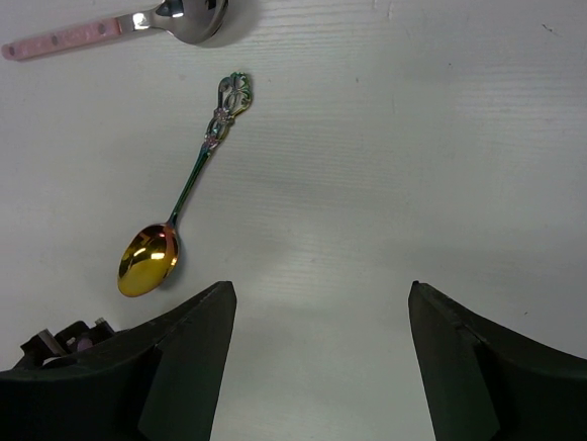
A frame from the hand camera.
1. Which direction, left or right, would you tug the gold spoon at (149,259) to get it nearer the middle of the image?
Right
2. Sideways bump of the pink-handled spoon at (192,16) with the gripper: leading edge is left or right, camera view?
Left
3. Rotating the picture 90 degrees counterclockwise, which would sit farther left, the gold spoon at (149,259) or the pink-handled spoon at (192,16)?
The pink-handled spoon
